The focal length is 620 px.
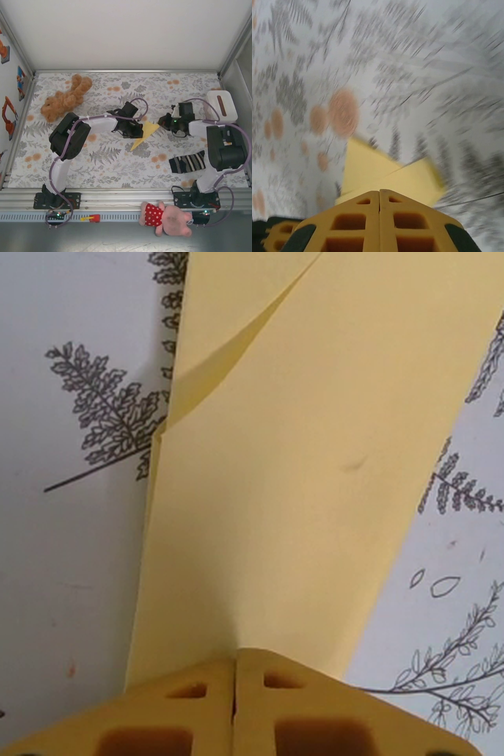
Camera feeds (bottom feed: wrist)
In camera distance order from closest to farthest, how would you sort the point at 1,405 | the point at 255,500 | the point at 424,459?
the point at 1,405 < the point at 255,500 < the point at 424,459

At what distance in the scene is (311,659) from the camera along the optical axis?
105mm

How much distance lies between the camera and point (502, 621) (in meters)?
0.141

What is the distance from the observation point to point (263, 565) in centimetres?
9.1

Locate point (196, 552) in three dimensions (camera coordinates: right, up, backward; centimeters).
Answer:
(-0.7, -0.6, -8.4)

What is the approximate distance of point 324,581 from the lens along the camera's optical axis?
0.100 m

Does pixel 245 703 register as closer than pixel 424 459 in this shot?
Yes

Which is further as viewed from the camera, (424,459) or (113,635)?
(424,459)

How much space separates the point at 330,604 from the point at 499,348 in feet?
0.190

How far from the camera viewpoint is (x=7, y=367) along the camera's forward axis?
0.215 feet

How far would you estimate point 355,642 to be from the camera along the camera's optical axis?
0.111 m

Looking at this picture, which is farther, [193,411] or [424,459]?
[424,459]

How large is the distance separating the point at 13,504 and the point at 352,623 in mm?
62

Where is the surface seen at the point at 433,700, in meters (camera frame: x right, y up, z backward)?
(0.037, -0.040, -0.132)

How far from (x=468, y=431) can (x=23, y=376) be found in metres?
0.082

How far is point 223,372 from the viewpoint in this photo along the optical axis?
0.079m

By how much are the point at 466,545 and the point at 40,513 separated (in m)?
0.086

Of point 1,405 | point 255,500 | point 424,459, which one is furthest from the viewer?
point 424,459

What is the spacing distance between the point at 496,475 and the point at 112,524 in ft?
0.268

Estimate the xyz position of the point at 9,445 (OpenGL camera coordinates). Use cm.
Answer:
(-2.7, 0.7, -6.8)

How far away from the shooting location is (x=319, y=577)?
0.099 metres

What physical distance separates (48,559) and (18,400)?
0.020 metres

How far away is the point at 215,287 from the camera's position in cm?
7.5
